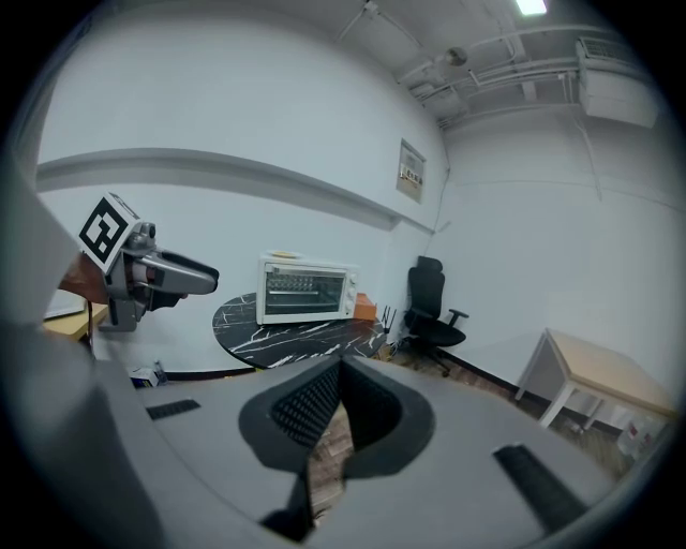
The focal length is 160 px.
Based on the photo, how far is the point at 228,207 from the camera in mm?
794

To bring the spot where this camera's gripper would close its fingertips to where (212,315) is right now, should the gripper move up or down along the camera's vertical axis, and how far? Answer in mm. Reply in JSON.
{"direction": "down", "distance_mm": 210}

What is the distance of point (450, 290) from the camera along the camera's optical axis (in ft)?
5.54

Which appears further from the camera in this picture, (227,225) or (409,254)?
(409,254)

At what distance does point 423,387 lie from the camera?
66 mm

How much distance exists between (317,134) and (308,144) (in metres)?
0.11

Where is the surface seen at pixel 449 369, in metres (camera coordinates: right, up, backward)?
(1.082, -0.992, -1.379)

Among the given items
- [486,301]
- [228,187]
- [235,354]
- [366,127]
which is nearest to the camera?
[235,354]

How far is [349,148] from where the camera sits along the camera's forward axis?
97.7 cm

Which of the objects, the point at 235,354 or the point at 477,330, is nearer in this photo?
the point at 235,354

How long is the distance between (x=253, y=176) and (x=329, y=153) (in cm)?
50.6

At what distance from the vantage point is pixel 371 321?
805 mm

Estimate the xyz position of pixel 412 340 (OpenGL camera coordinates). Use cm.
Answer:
(84.2, -84.1, -190.0)

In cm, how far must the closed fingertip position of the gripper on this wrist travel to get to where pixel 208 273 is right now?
19.2

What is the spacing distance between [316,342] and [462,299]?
5.706ft

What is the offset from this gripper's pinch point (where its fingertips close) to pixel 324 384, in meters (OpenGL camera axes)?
(-0.006, -0.013, 0.020)

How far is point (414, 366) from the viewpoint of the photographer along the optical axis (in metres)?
1.50

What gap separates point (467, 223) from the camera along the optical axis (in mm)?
1531

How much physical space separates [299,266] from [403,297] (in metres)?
1.44

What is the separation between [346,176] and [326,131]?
0.34 meters

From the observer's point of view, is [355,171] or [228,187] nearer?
[228,187]

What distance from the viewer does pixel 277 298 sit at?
57.4 cm

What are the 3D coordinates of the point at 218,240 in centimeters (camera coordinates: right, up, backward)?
(-75.9, 20.2, -80.0)

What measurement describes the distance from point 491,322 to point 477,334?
0.20 metres

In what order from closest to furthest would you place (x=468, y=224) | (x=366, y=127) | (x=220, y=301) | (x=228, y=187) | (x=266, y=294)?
1. (x=266, y=294)
2. (x=228, y=187)
3. (x=220, y=301)
4. (x=366, y=127)
5. (x=468, y=224)

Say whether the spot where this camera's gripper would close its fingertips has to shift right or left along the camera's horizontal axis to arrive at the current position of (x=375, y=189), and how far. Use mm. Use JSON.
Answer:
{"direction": "right", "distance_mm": 237}

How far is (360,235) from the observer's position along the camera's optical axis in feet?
4.49
